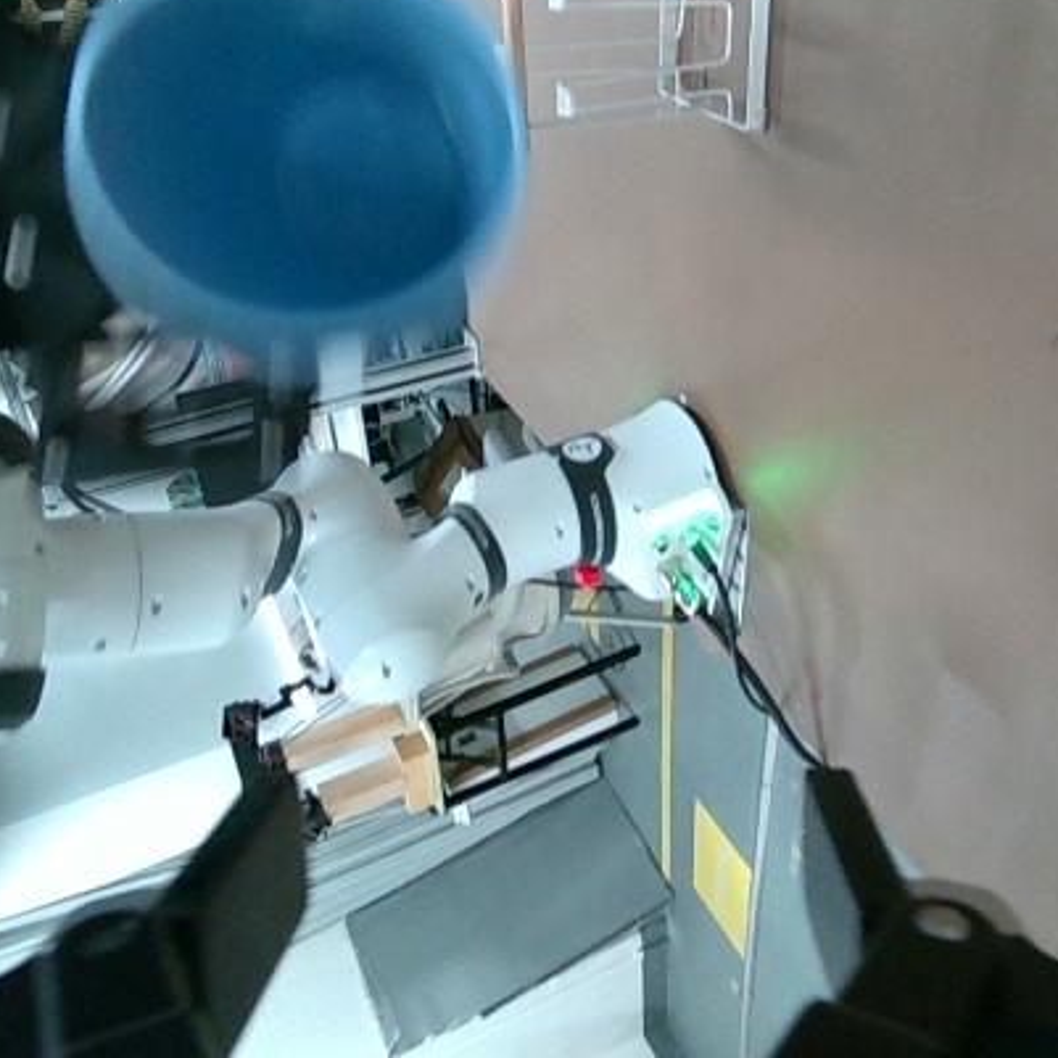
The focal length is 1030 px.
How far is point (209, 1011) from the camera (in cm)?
11.8
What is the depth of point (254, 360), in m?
0.240
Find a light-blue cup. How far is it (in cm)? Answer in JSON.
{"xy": [299, 154], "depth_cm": 25.5}
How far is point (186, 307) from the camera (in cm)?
23.1
